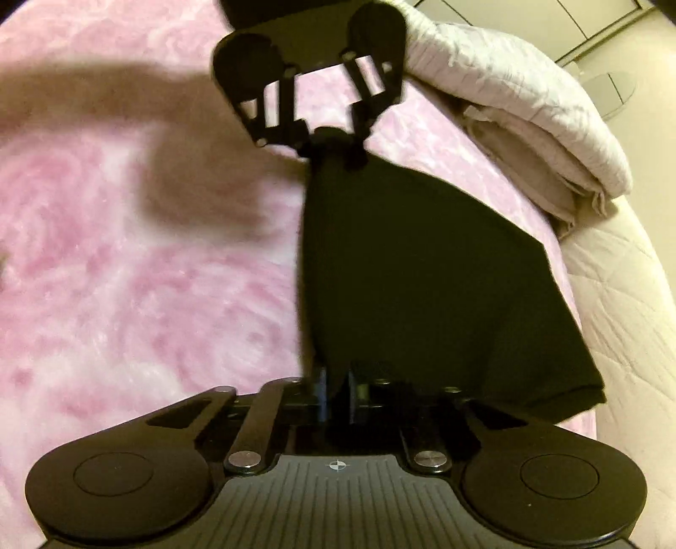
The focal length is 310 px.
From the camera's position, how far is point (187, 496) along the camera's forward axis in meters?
0.04

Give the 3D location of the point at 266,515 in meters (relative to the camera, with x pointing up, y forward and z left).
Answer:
(-0.038, 0.042, 0.011)

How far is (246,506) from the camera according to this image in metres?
0.04

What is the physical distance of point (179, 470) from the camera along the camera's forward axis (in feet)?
0.16

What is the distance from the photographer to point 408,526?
0.130ft

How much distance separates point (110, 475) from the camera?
0.04 metres

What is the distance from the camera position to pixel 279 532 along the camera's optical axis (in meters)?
0.04

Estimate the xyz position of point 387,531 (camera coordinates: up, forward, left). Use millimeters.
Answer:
(-39, 39, -9)

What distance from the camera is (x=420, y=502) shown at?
0.04 metres

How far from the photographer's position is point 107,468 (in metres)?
0.04
